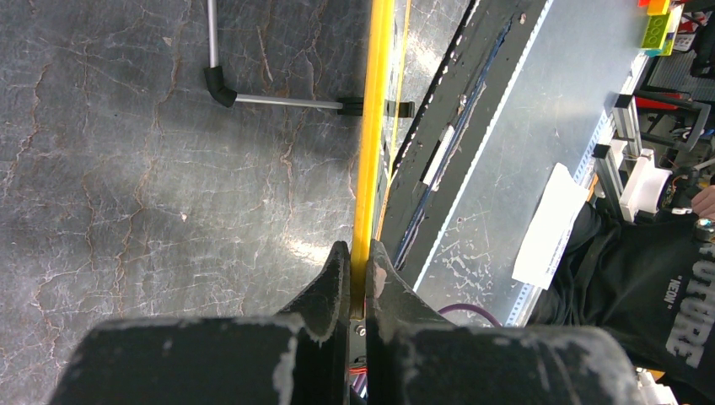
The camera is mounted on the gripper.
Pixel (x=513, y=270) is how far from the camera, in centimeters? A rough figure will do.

63 centimeters

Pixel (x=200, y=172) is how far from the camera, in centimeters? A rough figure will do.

24 centimeters

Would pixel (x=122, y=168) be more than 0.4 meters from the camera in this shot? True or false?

false

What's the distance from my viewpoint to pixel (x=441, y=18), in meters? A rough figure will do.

0.34 meters

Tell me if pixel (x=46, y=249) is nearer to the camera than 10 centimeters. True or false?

false

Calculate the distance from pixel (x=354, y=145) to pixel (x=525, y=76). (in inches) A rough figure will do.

11 inches

